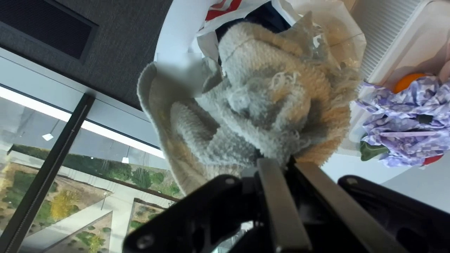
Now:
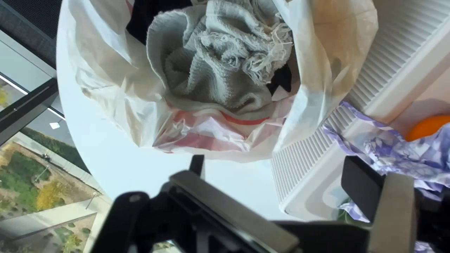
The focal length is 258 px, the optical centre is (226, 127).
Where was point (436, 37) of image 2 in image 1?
[401, 37]
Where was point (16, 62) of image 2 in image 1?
[50, 86]
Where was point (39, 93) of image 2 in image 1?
[82, 109]
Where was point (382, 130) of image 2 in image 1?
[379, 90]
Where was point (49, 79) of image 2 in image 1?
[82, 96]
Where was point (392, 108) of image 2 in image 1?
[383, 76]
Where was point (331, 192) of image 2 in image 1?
[353, 132]
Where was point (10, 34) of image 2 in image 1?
[40, 64]
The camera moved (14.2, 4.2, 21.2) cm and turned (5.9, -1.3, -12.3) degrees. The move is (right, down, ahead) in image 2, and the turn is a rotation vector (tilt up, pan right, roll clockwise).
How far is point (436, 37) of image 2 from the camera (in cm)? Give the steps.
Same point in image 1: (401, 37)
Lens distortion: small
With the camera's turn undone = (401, 37) rotated by (-5.9, 1.3, 12.3) degrees = (418, 104)
Parallax in y = 104 − 37 = 67 px
Pixels from centre = 104 − 127 = -23 px
Depth = (focal length × move down − pixels from centre × move ahead) ÷ parallax = (258 × 4.2 − (-23) × 21.2) ÷ 67 = (1083.6 − (-487.6)) ÷ 67 = 1571.2 ÷ 67 = 23.5 cm
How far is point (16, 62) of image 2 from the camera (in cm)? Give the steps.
Same point in image 1: (50, 86)
Lens distortion: small
With the camera's turn undone = (50, 86) rotated by (-5.9, 1.3, 12.3) degrees = (71, 78)
Parallax in x = 71 − 16 = 55 px
Pixels from centre = 71 − 226 = -155 px
Depth = (focal length × move right − pixels from centre × move ahead) ÷ parallax = (258 × 14.2 − (-155) × 21.2) ÷ 55 = (3663.6 − (-3286)) ÷ 55 = 6949.6 ÷ 55 = 126.4 cm
